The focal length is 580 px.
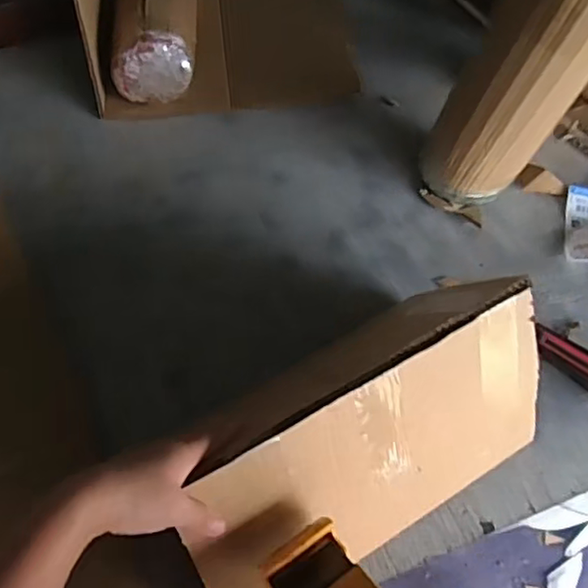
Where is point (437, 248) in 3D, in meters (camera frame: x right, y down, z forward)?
(0.175, -0.057, 0.744)

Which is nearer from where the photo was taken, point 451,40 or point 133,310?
point 133,310

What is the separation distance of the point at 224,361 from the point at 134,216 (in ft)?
0.816

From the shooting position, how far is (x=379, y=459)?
1.597ft

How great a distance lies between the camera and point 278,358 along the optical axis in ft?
2.054

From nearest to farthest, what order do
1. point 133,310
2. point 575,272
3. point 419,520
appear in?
point 419,520
point 133,310
point 575,272

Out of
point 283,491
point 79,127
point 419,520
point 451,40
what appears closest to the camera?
point 283,491

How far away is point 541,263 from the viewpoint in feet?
2.435

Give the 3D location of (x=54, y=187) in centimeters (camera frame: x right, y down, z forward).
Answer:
(-31.6, -14.1, 72.7)

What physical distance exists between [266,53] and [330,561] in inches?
29.54

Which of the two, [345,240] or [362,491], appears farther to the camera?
[345,240]

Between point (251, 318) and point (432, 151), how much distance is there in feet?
1.079

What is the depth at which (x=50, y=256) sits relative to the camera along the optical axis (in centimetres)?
62.8

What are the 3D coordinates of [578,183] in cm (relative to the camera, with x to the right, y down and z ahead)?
(37.0, -14.6, 81.3)

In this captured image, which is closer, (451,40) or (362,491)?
(362,491)

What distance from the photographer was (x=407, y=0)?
1.028m

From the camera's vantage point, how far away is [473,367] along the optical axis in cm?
50.2

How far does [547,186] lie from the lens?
795mm

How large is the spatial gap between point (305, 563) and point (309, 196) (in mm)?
476

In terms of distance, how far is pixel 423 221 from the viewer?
762mm

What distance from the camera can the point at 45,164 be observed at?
29.64 inches

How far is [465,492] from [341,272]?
0.269 metres

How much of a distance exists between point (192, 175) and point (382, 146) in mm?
267
